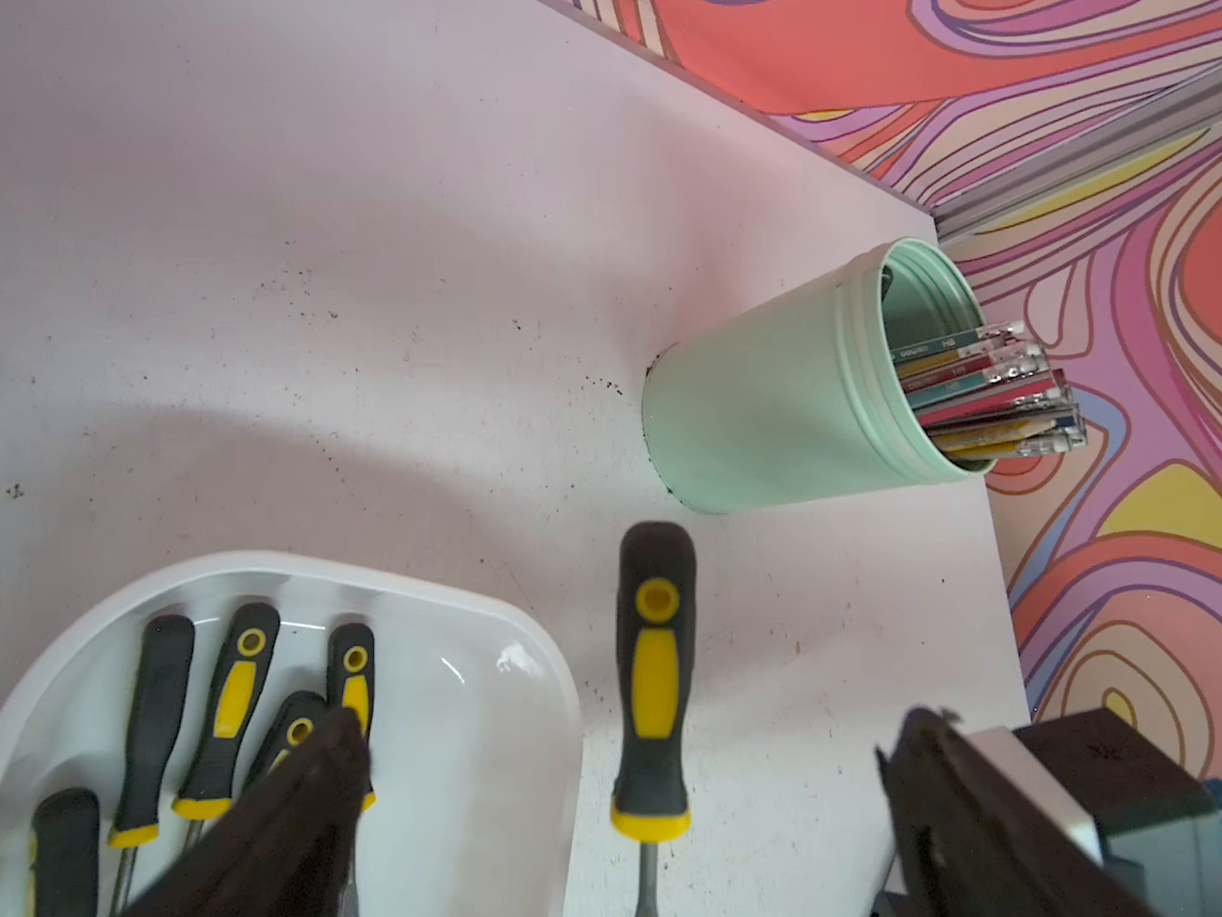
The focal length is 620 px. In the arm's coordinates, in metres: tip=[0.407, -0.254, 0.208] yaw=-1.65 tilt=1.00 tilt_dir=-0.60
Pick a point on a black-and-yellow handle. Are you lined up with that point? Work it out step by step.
Black-and-yellow handle: pixel (243, 665)
Spot straight below the gripper: (328, 681)
Gap right in the image ≈ -0.029 m
Gap up in the image ≈ 0.006 m
Image right, in the arm's axes = (cos(yaw), sin(yaw)) = (cos(-1.65), sin(-1.65)) = (-0.079, -0.997)
Image up, in the arm's axes = (-sin(yaw), cos(yaw)) = (0.997, -0.079)
Move = gap right × image right + gap up × image up = -0.029 × (-0.079, -0.997) + 0.006 × (0.997, -0.079) = (0.008, 0.028) m
New position = tip + move = (0.407, -0.254) + (0.008, 0.028) = (0.415, -0.226) m
Distance to move = √(0.008² + 0.028²) = 0.029 m
Lined up (within 0.02 m)? 0.029 ≥ 0.02, so no
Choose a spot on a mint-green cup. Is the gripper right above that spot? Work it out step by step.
Mint-green cup: pixel (775, 410)
Spot straight below the gripper: (328, 681)
Gap right in the image ≈ 0.158 m
Gap up in the image ≈ 0.106 m
Image right, in the arm's axes = (cos(yaw), sin(yaw)) = (cos(-1.65), sin(-1.65)) = (-0.079, -0.997)
Image up, in the arm's axes = (-sin(yaw), cos(yaw)) = (0.997, -0.079)
Move = gap right × image right + gap up × image up = 0.158 × (-0.079, -0.997) + 0.106 × (0.997, -0.079) = (0.093, -0.166) m
New position = tip + move = (0.407, -0.254) + (0.093, -0.166) = (0.500, -0.420) m
Distance to move = √(0.093² + (-0.166)²) = 0.190 m
Lined up (within 0.02 m)? 0.190 ≥ 0.02, so no
